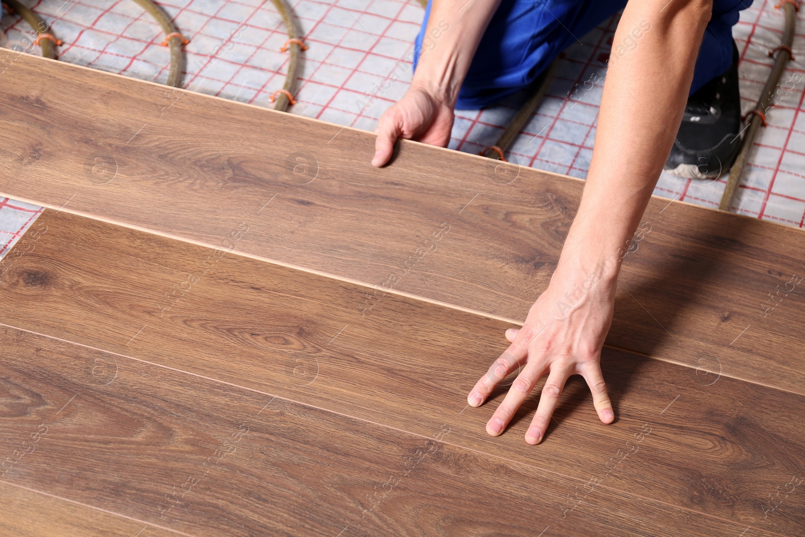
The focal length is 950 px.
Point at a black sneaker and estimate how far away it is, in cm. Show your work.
Location: (709, 128)
Edges: (690, 176), (736, 48)
Apparent span = √((736 − 690)² + (176 − 48)²) = 136 px
True span ≈ 16.0 cm
Depth = focal length × true span / apparent span = 950 × 16.0 / 136 = 111.8 cm
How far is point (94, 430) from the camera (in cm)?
75.3
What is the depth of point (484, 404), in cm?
77.2
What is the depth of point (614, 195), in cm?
78.8
